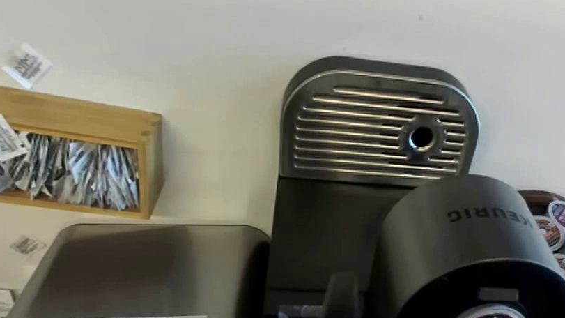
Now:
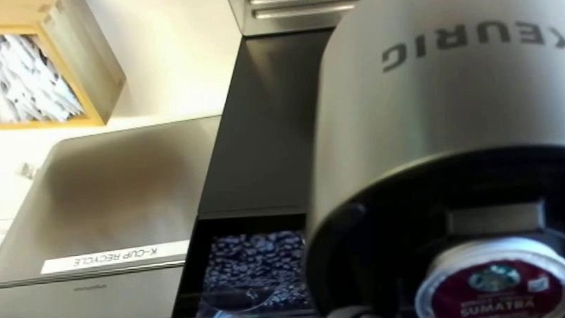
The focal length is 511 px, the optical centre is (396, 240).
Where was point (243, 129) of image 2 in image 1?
[289, 238]
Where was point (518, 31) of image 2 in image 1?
[508, 214]
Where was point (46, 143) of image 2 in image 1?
[58, 223]
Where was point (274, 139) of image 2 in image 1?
[312, 248]
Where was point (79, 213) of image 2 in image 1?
[99, 284]
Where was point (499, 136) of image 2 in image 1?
[510, 255]
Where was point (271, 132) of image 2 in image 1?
[310, 242]
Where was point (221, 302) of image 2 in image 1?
out of view
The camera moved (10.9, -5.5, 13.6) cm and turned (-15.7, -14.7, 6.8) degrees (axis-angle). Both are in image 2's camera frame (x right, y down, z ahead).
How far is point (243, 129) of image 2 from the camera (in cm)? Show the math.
In image 1: (289, 238)
Lens distortion: small
With the camera's turn undone = (289, 238) rotated by (15.7, 14.7, -6.8) degrees = (413, 101)
Disparity in x = 413 - 243 = 170 px
Pixels from centre = 413 - 396 = 17 px
Depth = (focal length * move right - pixels from centre * move ahead) / disparity = (511 * 10.9 - 17 * 13.6) / 170 = (5569.9 - 231.2) / 170 = 5338.7 / 170 = 31.4 cm
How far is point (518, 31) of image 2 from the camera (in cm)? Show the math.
In image 1: (508, 214)
Lens distortion: small
With the camera's turn undone = (508, 214) rotated by (15.7, 14.7, -6.8) degrees = (656, 33)
Disparity in x = 656 - 518 = 138 px
Pixels from centre = 656 - 396 = 260 px
Depth = (focal length * move right - pixels from centre * move ahead) / disparity = (511 * 10.9 - 260 * 13.6) / 138 = (5569.9 - 3536) / 138 = 2033.9 / 138 = 14.7 cm
